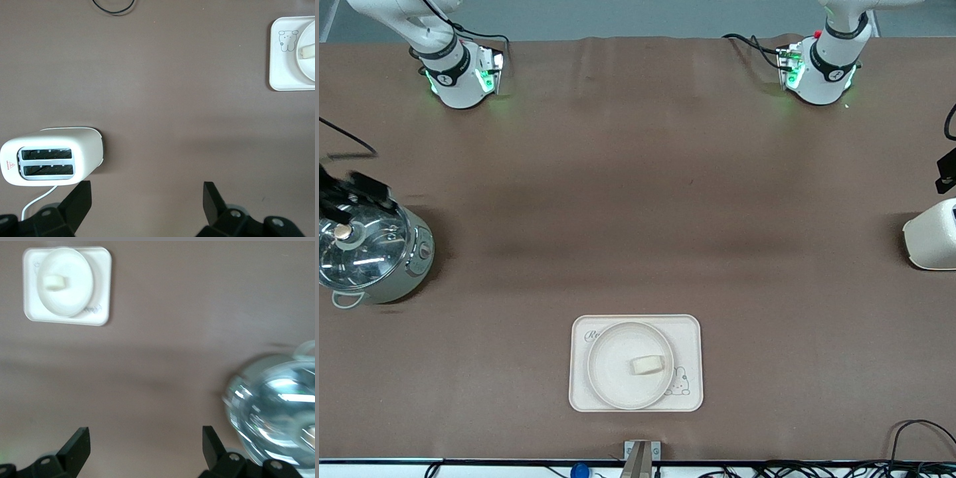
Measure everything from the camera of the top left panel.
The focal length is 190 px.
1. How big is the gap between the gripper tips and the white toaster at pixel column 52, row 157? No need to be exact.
About 43 centimeters from the white toaster at pixel column 52, row 157.
